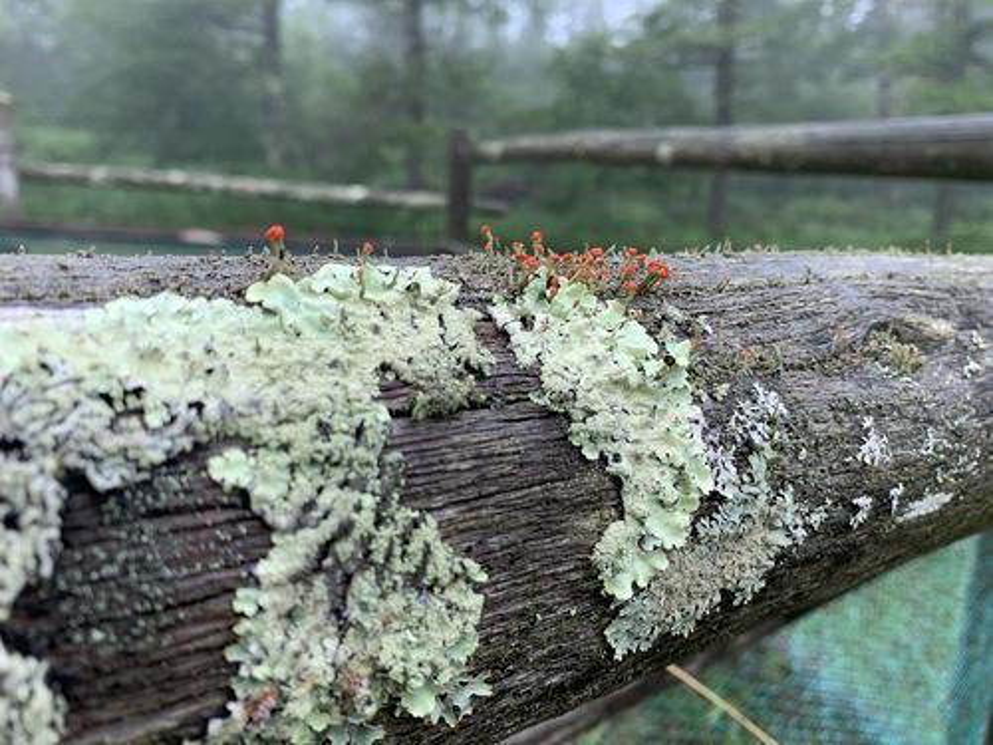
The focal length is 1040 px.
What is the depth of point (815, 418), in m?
1.630
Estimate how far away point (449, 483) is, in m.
1.501
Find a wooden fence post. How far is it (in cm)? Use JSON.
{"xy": [459, 183], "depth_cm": 407.9}
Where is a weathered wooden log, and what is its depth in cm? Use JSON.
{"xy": [239, 187], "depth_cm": 410.4}
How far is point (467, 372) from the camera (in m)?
1.527
